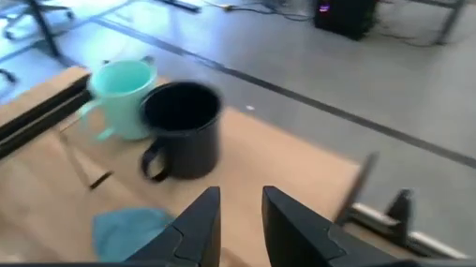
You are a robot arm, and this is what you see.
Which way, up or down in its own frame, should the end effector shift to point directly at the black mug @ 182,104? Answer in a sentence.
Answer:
In the gripper frame, pointing straight at the black mug @ 182,104 requires the gripper to move down.
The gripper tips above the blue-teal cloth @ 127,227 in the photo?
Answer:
Yes.
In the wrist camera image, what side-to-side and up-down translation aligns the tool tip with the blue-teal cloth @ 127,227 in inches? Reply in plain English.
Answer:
6.0 inches to the left and 9.2 inches down, then it's aligned.
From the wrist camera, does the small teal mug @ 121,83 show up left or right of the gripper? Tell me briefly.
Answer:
Looks like left.
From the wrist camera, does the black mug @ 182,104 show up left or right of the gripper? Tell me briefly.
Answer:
The black mug @ 182,104? left.
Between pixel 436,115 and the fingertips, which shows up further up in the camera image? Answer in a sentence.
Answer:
In the camera image, pixel 436,115 appears further up.
